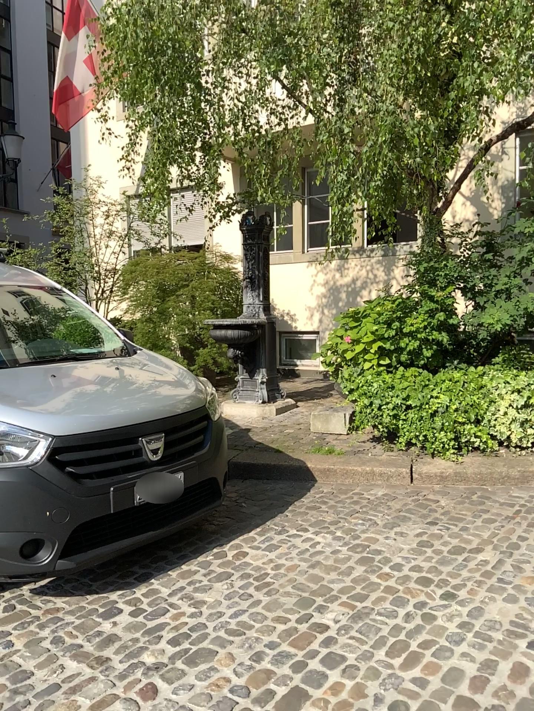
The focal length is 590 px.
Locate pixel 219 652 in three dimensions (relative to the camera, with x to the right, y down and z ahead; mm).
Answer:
(-186, 1150, 2273)

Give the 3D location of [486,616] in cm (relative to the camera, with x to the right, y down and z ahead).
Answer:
(90, 109, 244)

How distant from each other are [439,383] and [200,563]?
2.48 m

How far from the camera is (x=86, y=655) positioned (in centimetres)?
229

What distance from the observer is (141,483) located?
2854 millimetres

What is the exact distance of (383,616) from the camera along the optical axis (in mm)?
2480

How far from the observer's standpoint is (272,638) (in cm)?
235

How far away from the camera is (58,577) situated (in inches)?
114

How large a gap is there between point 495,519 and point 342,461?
147 cm

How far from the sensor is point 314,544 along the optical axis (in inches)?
127

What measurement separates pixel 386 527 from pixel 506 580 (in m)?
0.80

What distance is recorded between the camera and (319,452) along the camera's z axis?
4973mm

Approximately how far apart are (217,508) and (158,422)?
111 cm

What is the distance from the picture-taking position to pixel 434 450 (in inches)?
183

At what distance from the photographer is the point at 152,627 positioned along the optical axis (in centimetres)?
246

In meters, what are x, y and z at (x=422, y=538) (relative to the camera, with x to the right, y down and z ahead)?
(0.84, 1.01, 3.24)
